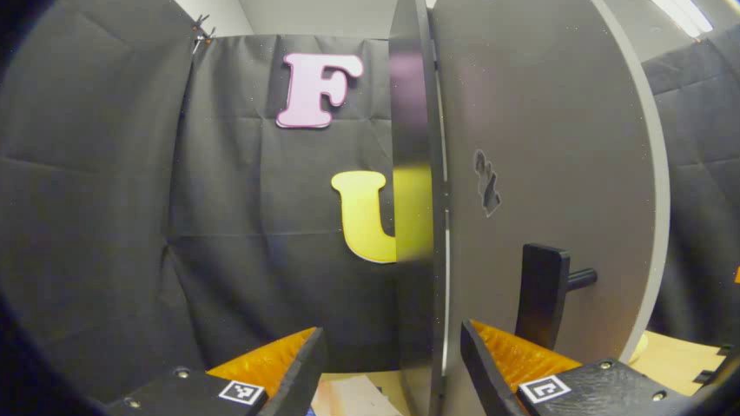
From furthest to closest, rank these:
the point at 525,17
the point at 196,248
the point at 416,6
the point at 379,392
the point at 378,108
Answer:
the point at 378,108 → the point at 196,248 → the point at 379,392 → the point at 416,6 → the point at 525,17

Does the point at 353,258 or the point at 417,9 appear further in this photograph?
the point at 353,258

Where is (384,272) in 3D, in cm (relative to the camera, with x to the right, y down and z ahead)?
(4.5, 24.1, 89.0)

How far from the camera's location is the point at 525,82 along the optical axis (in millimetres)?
180

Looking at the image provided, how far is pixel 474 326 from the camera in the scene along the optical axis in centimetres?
13.4

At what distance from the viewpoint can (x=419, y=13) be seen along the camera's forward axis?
32.9cm

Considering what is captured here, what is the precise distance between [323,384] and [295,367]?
79.5 centimetres

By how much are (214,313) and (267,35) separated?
121.5 cm

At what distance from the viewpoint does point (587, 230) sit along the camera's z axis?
13.4 centimetres

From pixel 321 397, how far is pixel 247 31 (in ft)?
9.159

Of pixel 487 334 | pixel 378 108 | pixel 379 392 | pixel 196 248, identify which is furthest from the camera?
pixel 378 108

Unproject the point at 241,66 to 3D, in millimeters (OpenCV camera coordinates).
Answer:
(-507, -607, 859)

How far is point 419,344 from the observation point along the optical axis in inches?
17.24

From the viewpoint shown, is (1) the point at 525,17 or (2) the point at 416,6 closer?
(1) the point at 525,17

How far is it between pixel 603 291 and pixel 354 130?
90.9 cm

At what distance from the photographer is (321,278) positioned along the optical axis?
86.6 centimetres

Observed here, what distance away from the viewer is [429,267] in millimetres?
377

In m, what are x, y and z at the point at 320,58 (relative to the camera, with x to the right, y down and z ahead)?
(-0.200, -0.639, 0.903)

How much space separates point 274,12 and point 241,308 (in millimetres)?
2543

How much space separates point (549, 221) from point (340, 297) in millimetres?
802

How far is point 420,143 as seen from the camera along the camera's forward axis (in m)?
0.380

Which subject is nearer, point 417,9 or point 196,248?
point 417,9

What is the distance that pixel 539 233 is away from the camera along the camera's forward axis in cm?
18.5
